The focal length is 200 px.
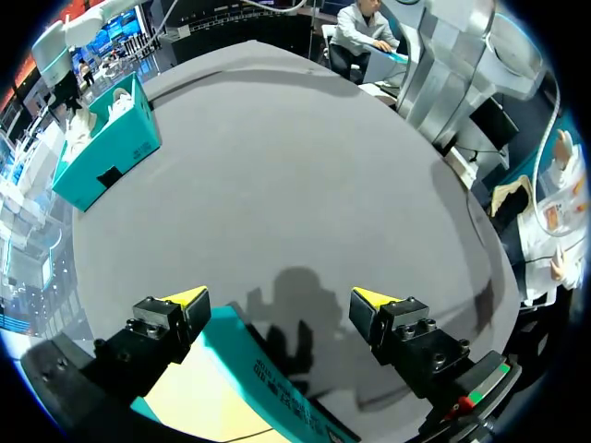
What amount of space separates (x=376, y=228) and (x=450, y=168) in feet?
1.098

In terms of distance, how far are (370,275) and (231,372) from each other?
24.7cm

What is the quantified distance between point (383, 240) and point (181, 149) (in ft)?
1.494

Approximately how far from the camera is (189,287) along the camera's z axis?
269 mm

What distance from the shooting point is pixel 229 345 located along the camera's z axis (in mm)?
156

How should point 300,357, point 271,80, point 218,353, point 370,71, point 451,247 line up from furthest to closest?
point 370,71, point 271,80, point 451,247, point 300,357, point 218,353

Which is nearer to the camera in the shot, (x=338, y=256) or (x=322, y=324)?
(x=322, y=324)

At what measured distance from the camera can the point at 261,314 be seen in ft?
0.854

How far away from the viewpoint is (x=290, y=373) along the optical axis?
0.225 meters

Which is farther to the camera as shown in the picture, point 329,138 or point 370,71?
point 370,71

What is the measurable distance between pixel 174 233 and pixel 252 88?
45.5 centimetres

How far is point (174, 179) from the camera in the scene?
0.343 metres

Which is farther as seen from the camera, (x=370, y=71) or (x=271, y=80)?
(x=370, y=71)

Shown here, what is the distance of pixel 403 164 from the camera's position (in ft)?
1.230

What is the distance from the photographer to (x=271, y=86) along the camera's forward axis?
1.558 feet

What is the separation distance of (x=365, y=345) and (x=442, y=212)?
0.318 m

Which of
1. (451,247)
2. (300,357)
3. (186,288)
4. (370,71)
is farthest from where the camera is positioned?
(370,71)

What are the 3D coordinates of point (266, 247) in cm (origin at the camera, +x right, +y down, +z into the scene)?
(-3.6, 4.1, 29.9)

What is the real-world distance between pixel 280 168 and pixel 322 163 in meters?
0.083

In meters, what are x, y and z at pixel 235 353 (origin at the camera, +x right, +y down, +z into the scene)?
(-0.052, 0.129, 0.153)

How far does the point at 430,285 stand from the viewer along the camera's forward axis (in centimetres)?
27.7

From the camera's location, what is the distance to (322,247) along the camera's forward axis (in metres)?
0.302

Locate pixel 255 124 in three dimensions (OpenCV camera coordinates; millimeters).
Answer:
(-78, -221, 403)
